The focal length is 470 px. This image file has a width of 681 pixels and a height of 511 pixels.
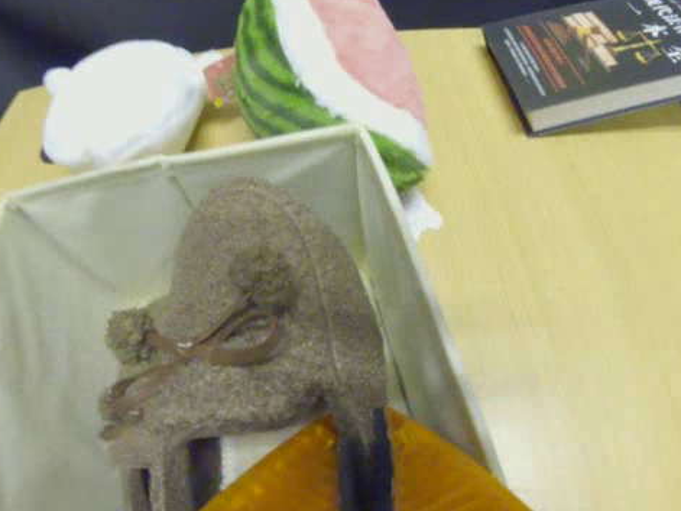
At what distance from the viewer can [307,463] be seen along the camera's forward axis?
4.51 inches

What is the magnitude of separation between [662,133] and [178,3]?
2.208 feet

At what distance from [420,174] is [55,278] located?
10.35 inches

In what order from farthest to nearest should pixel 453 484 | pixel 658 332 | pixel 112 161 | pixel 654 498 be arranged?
pixel 112 161 > pixel 658 332 > pixel 654 498 > pixel 453 484

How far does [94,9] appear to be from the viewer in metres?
0.530

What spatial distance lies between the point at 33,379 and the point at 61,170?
1.079ft

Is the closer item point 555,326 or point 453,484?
point 453,484

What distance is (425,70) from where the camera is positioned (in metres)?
0.484

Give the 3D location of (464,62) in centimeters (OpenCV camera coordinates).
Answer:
(14.4, -25.7, 49.0)

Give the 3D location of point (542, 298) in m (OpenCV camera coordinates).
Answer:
(0.147, 0.039, 0.318)

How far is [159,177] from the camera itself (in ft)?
0.740

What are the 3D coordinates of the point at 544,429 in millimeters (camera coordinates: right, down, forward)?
(129, 136, 267)

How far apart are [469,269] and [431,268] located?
0.093 feet

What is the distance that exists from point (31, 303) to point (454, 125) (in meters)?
0.400

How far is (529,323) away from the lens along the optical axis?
1.015 ft

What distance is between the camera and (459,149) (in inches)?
16.18

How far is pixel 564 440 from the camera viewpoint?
0.852 ft

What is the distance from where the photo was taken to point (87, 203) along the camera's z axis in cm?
23.3

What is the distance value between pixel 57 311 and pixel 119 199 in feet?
0.304

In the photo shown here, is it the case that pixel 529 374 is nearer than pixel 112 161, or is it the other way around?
pixel 529 374

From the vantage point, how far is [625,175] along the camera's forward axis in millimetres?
380

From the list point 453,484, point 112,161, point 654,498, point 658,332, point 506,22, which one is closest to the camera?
point 453,484

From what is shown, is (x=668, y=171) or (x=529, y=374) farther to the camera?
(x=668, y=171)
